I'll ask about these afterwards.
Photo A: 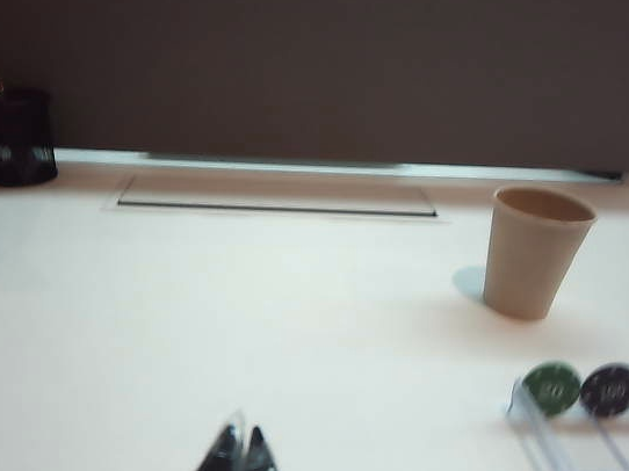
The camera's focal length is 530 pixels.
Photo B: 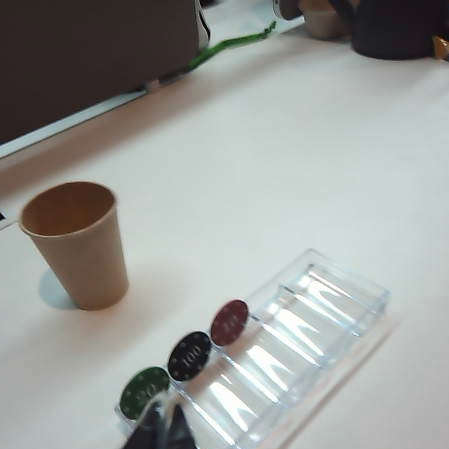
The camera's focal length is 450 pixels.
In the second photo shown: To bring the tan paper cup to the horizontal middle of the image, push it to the right.
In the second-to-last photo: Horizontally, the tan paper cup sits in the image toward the right.
